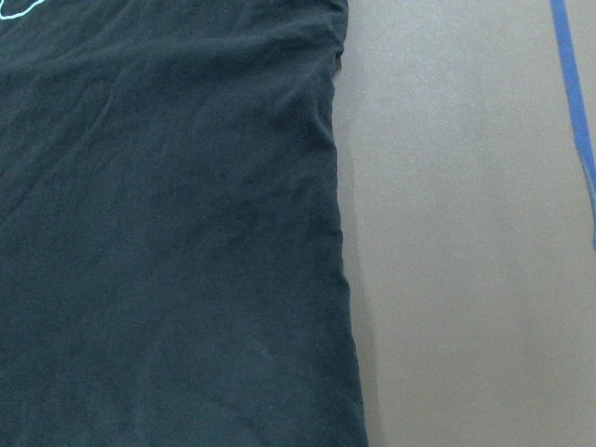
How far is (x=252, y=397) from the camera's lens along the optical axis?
0.26 metres

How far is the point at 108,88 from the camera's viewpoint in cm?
33.8

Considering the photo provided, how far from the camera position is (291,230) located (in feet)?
0.94

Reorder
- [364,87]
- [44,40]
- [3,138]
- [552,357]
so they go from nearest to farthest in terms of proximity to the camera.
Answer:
[552,357], [364,87], [3,138], [44,40]

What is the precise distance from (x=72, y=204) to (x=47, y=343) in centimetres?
9.8

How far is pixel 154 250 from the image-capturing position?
0.30 metres

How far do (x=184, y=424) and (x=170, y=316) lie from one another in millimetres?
66

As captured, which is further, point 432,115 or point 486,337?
point 432,115

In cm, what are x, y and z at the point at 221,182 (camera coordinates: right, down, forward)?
(-5.5, -2.8, 30.4)

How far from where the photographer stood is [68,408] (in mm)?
275

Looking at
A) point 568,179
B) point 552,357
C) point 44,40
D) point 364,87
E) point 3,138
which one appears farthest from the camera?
point 44,40

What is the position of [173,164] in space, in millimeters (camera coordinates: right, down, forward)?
(-91, -42, 313)

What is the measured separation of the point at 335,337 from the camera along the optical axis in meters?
0.26

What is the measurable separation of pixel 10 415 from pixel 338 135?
0.29 metres

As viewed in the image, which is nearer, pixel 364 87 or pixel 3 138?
pixel 364 87

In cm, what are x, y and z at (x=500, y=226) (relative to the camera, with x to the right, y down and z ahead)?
(12.7, 0.3, 27.2)

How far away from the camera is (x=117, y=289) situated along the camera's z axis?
0.29 metres

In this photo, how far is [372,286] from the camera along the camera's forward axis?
0.27 m

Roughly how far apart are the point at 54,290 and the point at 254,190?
155 mm

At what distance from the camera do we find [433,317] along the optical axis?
263mm

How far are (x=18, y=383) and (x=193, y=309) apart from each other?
0.13 m

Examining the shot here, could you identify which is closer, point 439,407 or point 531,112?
point 439,407
